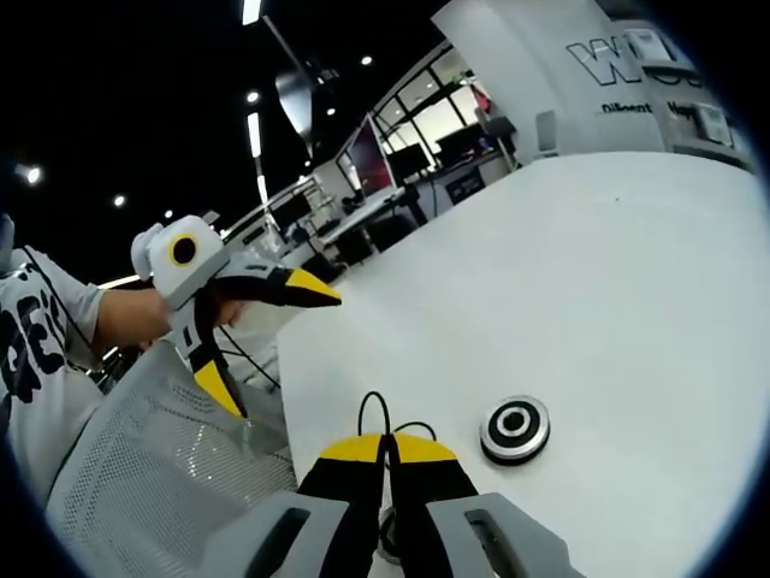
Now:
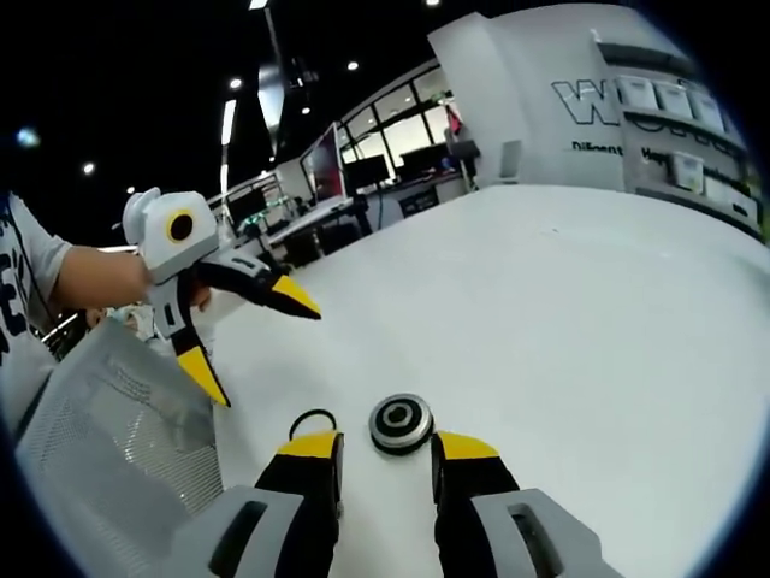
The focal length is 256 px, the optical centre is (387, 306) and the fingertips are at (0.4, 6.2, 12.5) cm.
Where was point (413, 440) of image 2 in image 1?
[531, 450]
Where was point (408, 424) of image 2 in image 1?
[525, 432]
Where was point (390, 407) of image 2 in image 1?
[505, 412]
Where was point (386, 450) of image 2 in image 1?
[500, 462]
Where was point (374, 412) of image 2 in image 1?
[486, 418]
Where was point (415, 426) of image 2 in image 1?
[533, 434]
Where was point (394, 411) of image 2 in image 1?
[509, 417]
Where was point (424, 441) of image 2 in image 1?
[540, 450]
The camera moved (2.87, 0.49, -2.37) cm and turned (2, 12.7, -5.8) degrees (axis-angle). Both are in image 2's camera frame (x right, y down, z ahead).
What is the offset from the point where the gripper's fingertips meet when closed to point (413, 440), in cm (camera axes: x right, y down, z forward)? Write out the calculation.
Match in image 1: (531, 450)
Lens distortion: too large to triangulate
Depth ≈ 13.9 cm
Right of the camera ≈ 1.6 cm
Down from the camera ≈ 8.1 cm
Offset = (right, down, depth) - fingertips = (1.6, 8.1, 13.9) - (0.4, 6.2, 12.5) = (1.2, 1.9, 1.4) cm
Would closing now pinch that exact spot? no
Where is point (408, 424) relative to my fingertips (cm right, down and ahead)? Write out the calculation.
Match in image 1: (525, 432)
Lens distortion: too large to triangulate
Depth ≈ 14.7 cm
Right of the camera ≈ 1.3 cm
Down from the camera ≈ 7.4 cm
Offset = (right, down, depth) - fingertips = (1.3, 7.4, 14.7) - (0.4, 6.2, 12.5) = (0.9, 1.2, 2.2) cm
Would closing now pinch that exact spot? no
